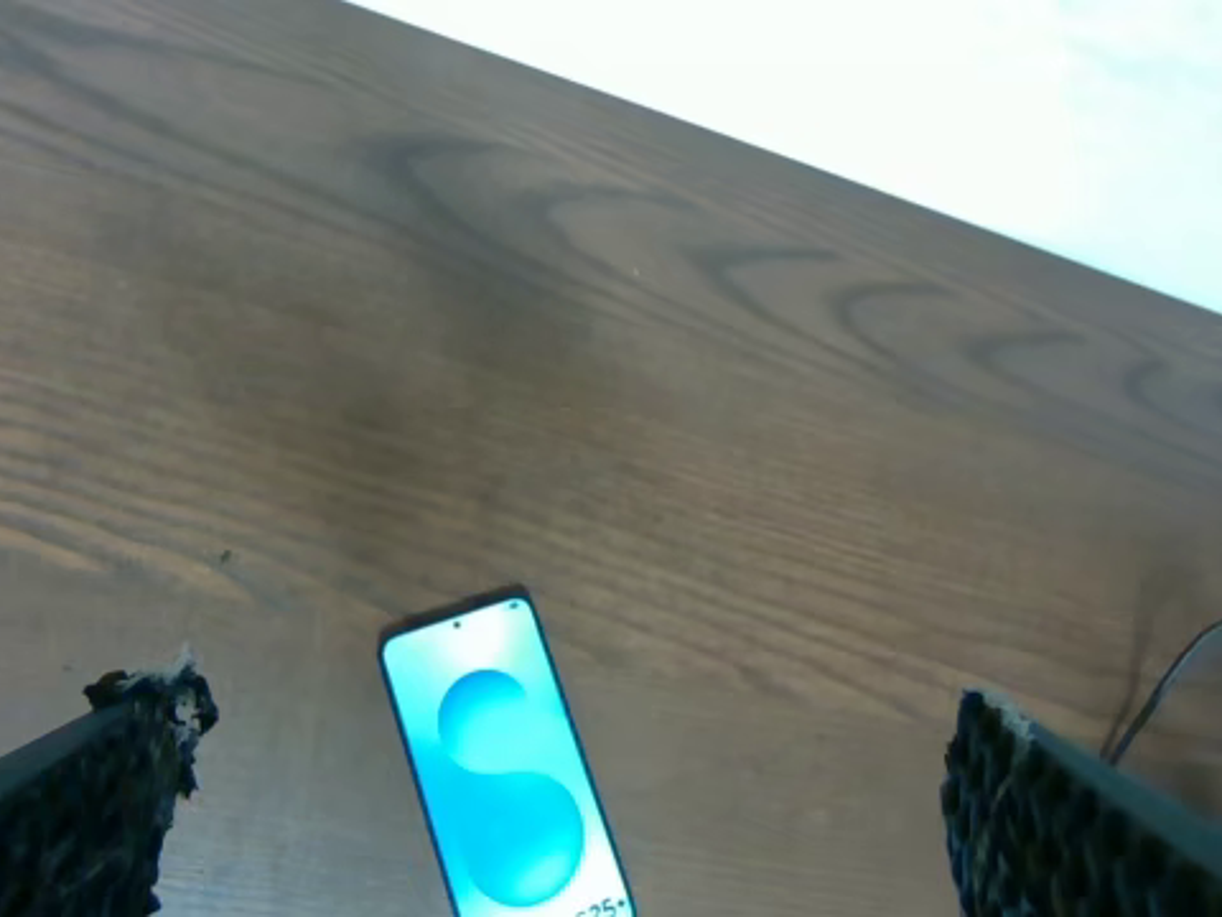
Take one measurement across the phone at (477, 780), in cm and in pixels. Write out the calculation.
True size ~ 7.5 cm
Endpoints: (420, 800), (579, 747)
Size in the image = sqrt((579 - 420)**2 + (800 - 747)**2) = 168 px
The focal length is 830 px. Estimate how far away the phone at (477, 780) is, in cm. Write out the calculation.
Distance from the camera = focal length * true size / size in the image = 830 * 7.5 / 168 = 37.1 cm
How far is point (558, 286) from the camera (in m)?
0.471
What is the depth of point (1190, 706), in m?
0.512
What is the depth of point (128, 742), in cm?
8.8
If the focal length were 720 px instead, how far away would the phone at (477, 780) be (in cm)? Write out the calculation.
Distance from the camera = focal length * true size / size in the image = 720 * 7.5 / 168 = 32.1 cm
